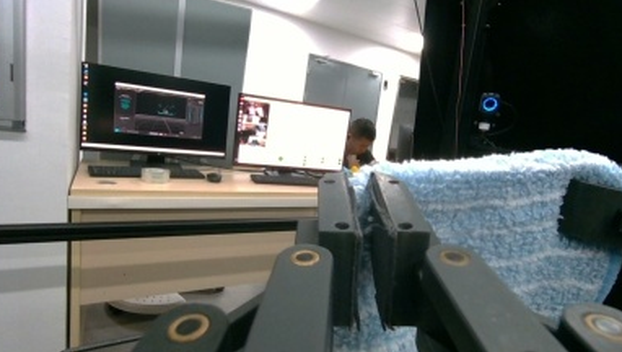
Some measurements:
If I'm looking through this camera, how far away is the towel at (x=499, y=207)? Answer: In camera coordinates, the towel at (x=499, y=207) has a depth of 12.7 centimetres.
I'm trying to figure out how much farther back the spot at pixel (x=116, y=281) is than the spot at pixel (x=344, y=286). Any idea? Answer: The additional distance from the camera to the spot at pixel (x=116, y=281), beyond the spot at pixel (x=344, y=286), is 118.3 centimetres.
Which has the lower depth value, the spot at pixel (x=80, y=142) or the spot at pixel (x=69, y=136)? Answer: Comparing the spot at pixel (x=80, y=142) with the spot at pixel (x=69, y=136), the nearer to the camera is the spot at pixel (x=69, y=136).
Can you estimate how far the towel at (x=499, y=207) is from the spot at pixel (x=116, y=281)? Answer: The distance from the spot at pixel (x=116, y=281) to the towel at (x=499, y=207) is 141.3 centimetres.
